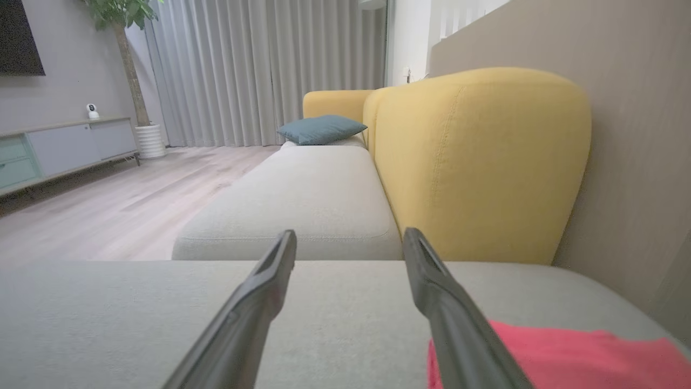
**Any idea how far the garment at (567, 357) is from the spot at pixel (341, 182)? Round it. Say it as you would aloud.**
seventy-five centimetres

**Distance of the spot at pixel (379, 48) relative to the teal cushion at (321, 129)? Round it. Say it as you would aloud.**
two hundred twenty-eight centimetres

**Depth-wise, how much farther is the teal cushion at (321, 129) than the garment at (567, 357)? Round it. Say it as you would aloud.**
one hundred forty-seven centimetres

**Range to the spot at pixel (341, 182)? Round it. Say it as you would aloud.**
eighty-eight centimetres

**Distance of the spot at pixel (101, 301) from the lens? Round it. Say it as you would aloud.**
thirty-six centimetres

**Which one is more in the foreground, the spot at pixel (58, 149) or the spot at pixel (364, 274)?**
the spot at pixel (364, 274)

**Depth to the spot at pixel (244, 47), please. Round it. Say it as you would aloud.**
three hundred twenty-five centimetres

**Compare the spot at pixel (451, 198) with the spot at pixel (379, 48): which one is closer to the camera?**
the spot at pixel (451, 198)

